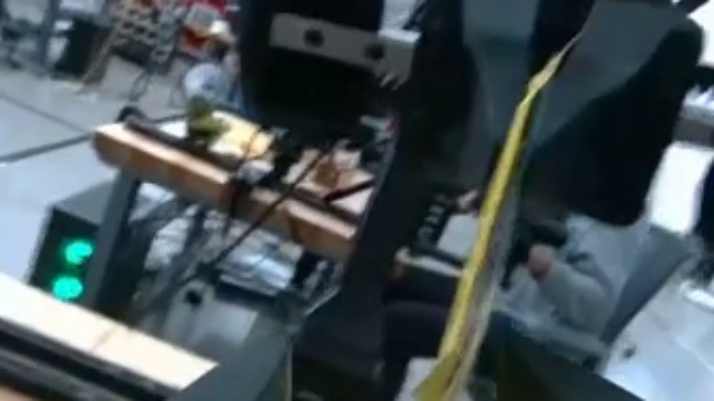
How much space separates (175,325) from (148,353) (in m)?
1.740

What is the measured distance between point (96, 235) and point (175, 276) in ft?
2.490

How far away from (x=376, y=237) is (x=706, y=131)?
390mm

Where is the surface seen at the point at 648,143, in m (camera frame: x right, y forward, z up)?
(0.078, 0.186, 0.015)

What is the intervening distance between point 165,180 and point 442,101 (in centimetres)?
148.6

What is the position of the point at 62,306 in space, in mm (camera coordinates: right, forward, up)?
(-315, 727, -113)

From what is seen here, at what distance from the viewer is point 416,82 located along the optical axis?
0.201 m

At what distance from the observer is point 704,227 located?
0.663 feet

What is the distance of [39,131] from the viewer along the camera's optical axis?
432.4 cm

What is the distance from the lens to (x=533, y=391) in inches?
3.49

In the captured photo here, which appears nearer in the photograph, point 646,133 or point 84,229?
point 646,133

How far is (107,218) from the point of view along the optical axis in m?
1.708

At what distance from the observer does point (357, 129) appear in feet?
0.769

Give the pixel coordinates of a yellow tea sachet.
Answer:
(484, 246)

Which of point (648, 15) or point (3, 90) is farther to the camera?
point (3, 90)

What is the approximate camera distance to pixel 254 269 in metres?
2.881

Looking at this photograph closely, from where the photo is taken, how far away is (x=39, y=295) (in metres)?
0.730
